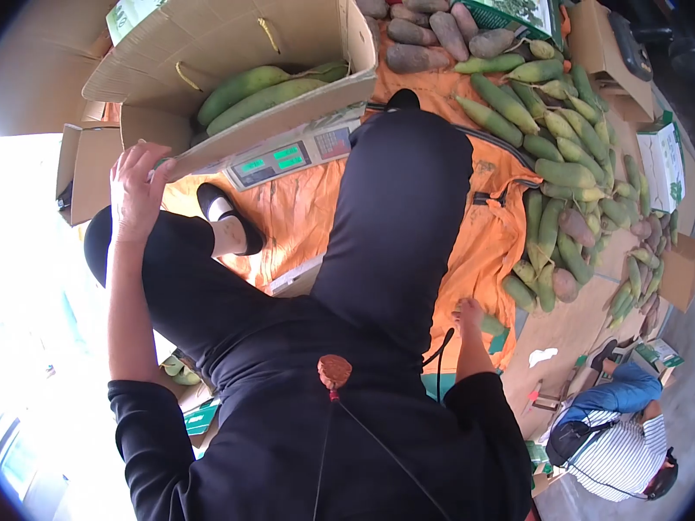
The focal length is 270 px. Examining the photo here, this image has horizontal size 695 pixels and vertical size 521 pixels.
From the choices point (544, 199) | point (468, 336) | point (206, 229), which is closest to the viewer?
point (206, 229)

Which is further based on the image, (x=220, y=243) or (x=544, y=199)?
(x=544, y=199)

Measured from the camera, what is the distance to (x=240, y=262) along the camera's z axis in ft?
2.30

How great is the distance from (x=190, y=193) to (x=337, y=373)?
2.118 ft

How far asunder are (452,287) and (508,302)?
0.761 feet

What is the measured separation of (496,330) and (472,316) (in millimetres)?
217

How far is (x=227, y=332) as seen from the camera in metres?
0.36

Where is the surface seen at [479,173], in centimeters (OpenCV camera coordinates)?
(34.3, -22.6, 60.8)

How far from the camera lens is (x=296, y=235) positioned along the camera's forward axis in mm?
644

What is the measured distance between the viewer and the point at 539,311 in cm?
72.1

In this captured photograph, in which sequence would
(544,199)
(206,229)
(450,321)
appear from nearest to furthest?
(206,229) < (544,199) < (450,321)

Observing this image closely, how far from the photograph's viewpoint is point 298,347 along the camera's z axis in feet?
0.97

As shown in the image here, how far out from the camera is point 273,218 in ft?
2.15

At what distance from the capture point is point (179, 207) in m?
0.64

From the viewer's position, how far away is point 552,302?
0.61 metres

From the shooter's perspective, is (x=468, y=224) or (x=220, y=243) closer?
(x=220, y=243)

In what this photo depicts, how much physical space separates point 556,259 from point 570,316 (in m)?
0.39

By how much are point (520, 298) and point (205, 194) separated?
951 mm

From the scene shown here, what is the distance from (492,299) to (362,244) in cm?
65.0

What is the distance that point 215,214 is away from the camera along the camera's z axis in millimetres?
595

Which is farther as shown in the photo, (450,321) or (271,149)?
(450,321)

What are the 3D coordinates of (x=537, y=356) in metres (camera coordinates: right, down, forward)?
(0.742, 0.377, 0.797)

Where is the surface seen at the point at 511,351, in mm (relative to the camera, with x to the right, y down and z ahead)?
(562, 314, 754)
